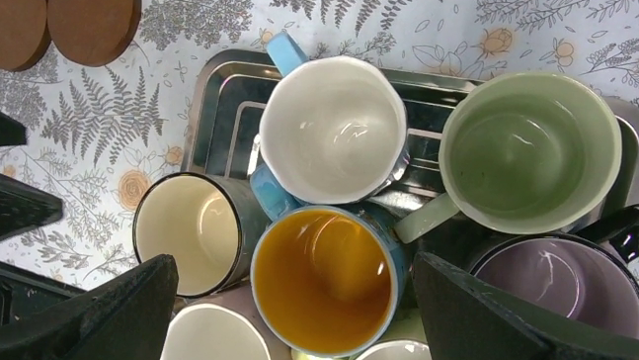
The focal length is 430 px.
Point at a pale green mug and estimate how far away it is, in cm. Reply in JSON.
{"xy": [528, 156], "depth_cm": 29.9}
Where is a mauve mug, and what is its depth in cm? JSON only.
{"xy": [564, 271], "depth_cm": 28.8}
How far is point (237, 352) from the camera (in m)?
0.263
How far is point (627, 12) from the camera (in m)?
0.283
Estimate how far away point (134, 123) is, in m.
0.416
